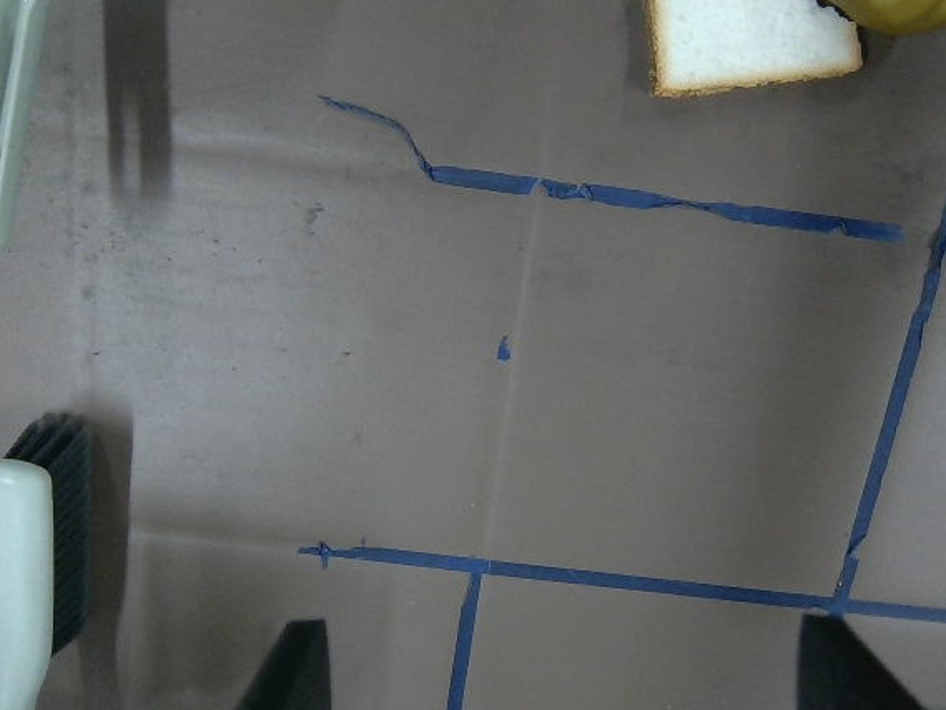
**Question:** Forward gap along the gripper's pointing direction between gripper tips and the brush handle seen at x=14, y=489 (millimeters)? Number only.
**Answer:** 247

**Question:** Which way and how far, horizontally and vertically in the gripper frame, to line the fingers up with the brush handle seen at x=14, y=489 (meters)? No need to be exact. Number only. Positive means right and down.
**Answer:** [-0.27, 0.04]

